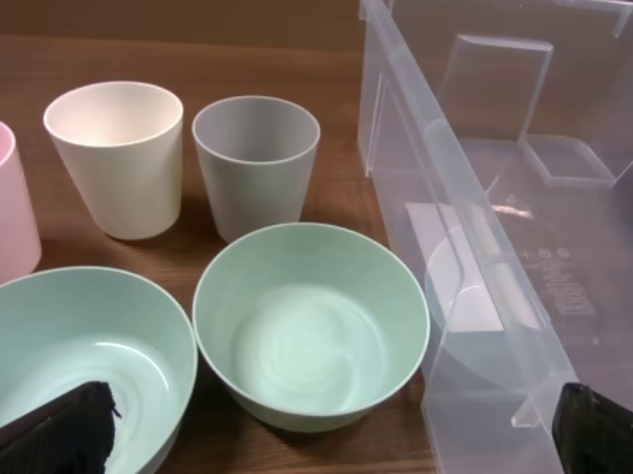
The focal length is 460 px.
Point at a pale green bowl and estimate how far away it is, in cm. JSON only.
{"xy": [312, 320], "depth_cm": 28.0}
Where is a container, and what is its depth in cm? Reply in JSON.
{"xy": [538, 92], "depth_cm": 43.1}
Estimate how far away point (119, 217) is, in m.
0.290
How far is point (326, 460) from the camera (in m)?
0.224
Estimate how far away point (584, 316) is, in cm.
30.9
